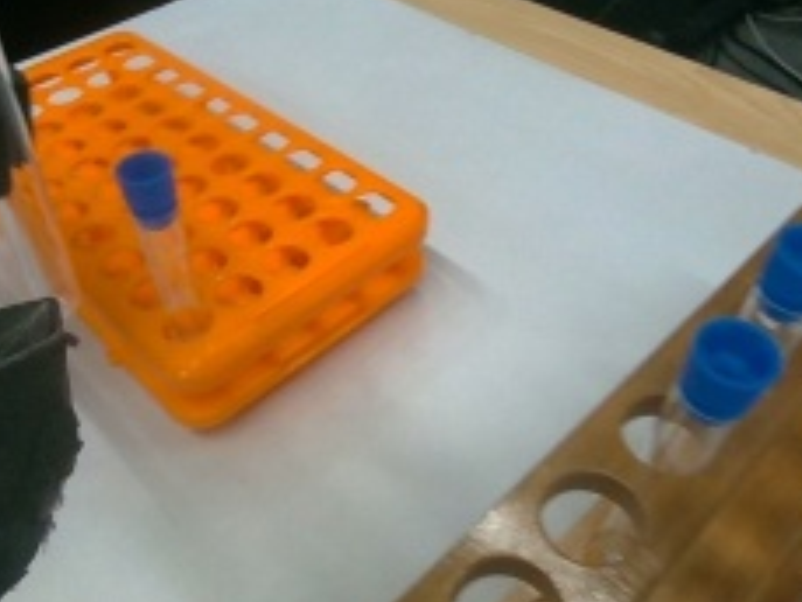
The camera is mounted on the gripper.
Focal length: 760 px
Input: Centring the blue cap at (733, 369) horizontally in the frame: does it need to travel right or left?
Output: left
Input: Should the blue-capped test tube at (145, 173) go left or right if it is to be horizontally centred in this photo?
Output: right
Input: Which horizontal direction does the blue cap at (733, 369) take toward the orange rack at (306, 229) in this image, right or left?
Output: left
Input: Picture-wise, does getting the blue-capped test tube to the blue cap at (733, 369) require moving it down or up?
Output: down
